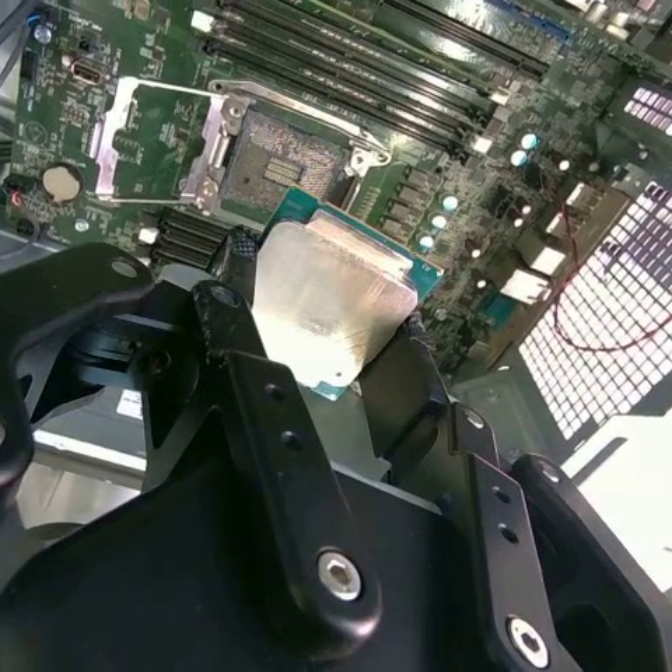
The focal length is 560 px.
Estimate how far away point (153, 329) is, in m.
0.10
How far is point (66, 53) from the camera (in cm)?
27.3
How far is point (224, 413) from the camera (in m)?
0.08
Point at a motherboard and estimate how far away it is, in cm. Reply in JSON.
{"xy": [440, 119], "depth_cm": 28.5}
